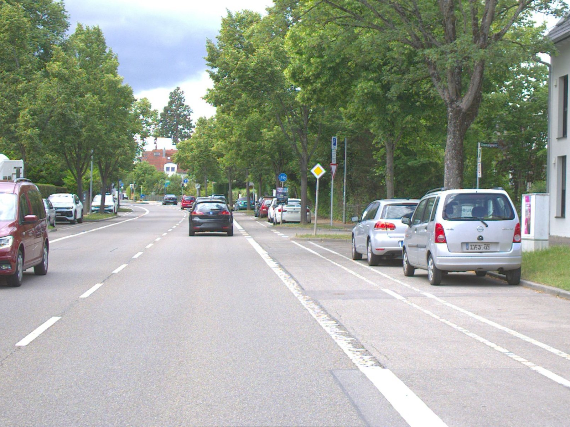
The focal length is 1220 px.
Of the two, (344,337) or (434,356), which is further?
(344,337)

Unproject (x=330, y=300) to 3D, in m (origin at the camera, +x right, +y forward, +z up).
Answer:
(0.68, 18.21, -1.29)

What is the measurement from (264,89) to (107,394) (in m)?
46.1

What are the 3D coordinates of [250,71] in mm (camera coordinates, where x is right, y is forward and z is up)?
(-1528, 54752, 6350)

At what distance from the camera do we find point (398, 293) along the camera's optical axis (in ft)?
63.6

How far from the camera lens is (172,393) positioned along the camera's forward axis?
957 cm

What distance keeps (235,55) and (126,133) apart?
16.3m

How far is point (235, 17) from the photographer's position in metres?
58.5

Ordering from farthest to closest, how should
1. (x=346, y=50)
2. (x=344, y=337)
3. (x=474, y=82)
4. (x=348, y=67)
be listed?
(x=348, y=67)
(x=474, y=82)
(x=346, y=50)
(x=344, y=337)

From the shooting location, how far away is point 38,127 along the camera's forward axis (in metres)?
50.2

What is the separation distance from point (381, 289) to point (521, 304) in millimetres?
3211

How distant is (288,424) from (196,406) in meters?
0.87

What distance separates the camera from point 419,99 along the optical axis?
42.2 meters

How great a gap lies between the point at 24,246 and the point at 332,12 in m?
17.2

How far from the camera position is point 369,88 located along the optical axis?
41.0m

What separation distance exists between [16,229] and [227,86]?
38.2m

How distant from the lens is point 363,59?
4187 cm

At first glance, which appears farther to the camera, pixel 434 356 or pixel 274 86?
pixel 274 86

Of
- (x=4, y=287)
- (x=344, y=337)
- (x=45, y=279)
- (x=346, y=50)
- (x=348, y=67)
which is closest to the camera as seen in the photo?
(x=344, y=337)

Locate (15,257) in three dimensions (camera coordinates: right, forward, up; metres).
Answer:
(-4.47, 20.20, -0.73)

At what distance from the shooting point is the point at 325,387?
994 cm

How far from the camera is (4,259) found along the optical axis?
20.1 meters

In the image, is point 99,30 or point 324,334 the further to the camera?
point 99,30
